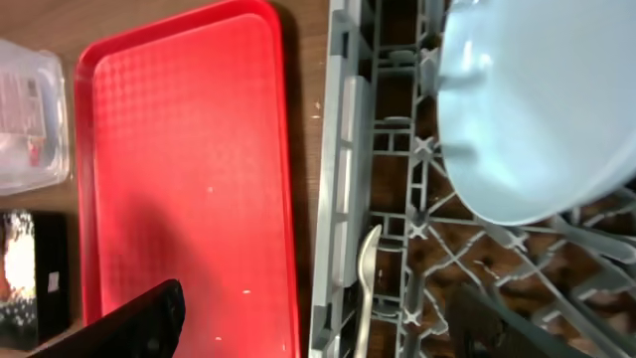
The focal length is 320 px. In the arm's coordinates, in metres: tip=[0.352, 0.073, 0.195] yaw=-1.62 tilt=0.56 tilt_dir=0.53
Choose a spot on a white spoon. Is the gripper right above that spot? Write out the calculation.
White spoon: at (367, 288)
Spot straight below the gripper: (387, 226)
Offset right in the picture ≈ -0.014 m
Offset up in the picture ≈ -0.049 m
Picture right, in the arm's axes = (cos(yaw), sin(yaw)) = (cos(-1.62), sin(-1.62)) = (-0.049, -0.999)
Picture up, in the arm's axes = (-sin(yaw), cos(yaw)) = (0.999, -0.049)
Move = offset right × picture right + offset up × picture up = -0.014 × (-0.049, -0.999) + (-0.049) × (0.999, -0.049) = (-0.048, 0.016) m
Goal = tip + move = (0.352, 0.073) + (-0.048, 0.016) = (0.304, 0.089) m
Length of the move = √((-0.048)² + 0.016²) = 0.051 m
Lined up (within 0.02 m)? 0.051 ≥ 0.02, so no
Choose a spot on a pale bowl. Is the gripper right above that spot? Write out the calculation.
Pale bowl: at (538, 109)
Spot straight below the gripper: (387, 226)
Offset right in the picture ≈ 0.087 m
Offset up in the picture ≈ 0.073 m
Picture right, in the arm's axes = (cos(yaw), sin(yaw)) = (cos(-1.62), sin(-1.62)) = (-0.049, -0.999)
Picture up, in the arm's axes = (-sin(yaw), cos(yaw)) = (0.999, -0.049)
Move = offset right × picture right + offset up × picture up = 0.087 × (-0.049, -0.999) + 0.073 × (0.999, -0.049) = (0.069, -0.090) m
Goal = tip + move = (0.352, 0.073) + (0.069, -0.090) = (0.421, -0.017) m
Length of the move = √(0.069² + (-0.090)²) = 0.113 m
Lined up (within 0.02 m)? 0.113 ≥ 0.02, so no
